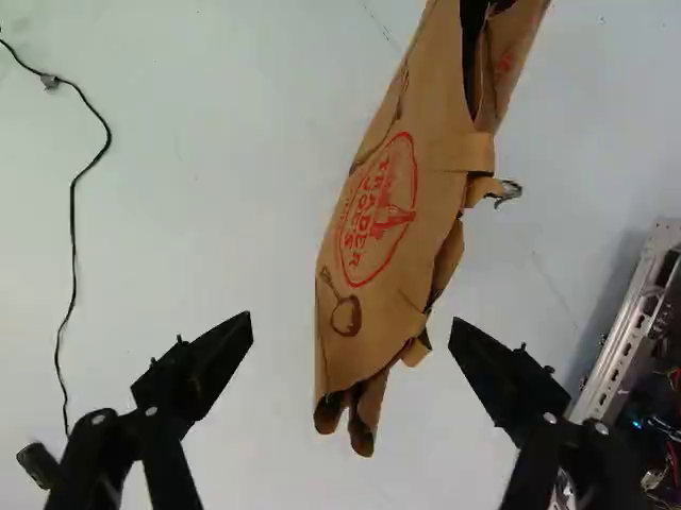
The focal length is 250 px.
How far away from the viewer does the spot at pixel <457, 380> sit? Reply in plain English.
From the lens, the spot at pixel <457, 380> is about 534 mm away.
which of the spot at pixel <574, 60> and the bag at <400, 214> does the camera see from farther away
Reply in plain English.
For the spot at pixel <574, 60> versus the bag at <400, 214>, the deeper object is the spot at pixel <574, 60>.
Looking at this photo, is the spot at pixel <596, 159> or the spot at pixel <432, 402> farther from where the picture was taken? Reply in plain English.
Comparing the spot at pixel <432, 402> and the spot at pixel <596, 159>, the more distant object is the spot at pixel <432, 402>.
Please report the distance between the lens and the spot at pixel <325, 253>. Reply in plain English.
The spot at pixel <325, 253> lies at roughly 438 mm from the camera.
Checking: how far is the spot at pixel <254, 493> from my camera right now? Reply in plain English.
The spot at pixel <254, 493> has a depth from the camera of 721 mm.
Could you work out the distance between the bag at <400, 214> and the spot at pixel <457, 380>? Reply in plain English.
A straight line from the bag at <400, 214> to the spot at pixel <457, 380> would be 454 mm long.
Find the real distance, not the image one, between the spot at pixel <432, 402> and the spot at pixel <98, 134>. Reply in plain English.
Straight-line distance, the spot at pixel <432, 402> to the spot at pixel <98, 134>: 928 mm.
